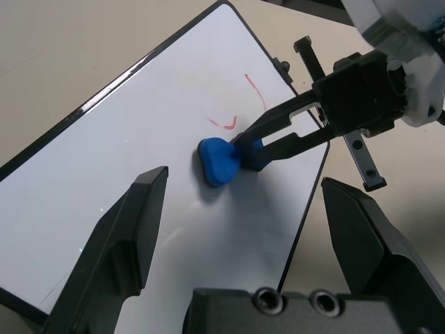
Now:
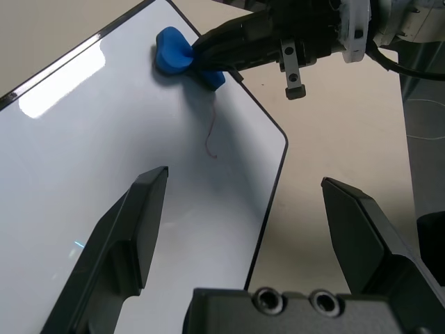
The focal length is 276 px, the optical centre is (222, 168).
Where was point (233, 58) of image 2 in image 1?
moved
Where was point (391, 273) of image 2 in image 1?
on the gripper
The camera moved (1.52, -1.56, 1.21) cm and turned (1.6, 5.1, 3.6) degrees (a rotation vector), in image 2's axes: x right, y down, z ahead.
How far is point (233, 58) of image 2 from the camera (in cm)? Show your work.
Match in image 1: it moved, so can't triangulate
Estimated depth ≈ 24.8 cm
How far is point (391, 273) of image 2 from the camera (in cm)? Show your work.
Match in image 1: it moves with the camera, so can't triangulate
Estimated depth ≈ 8.0 cm
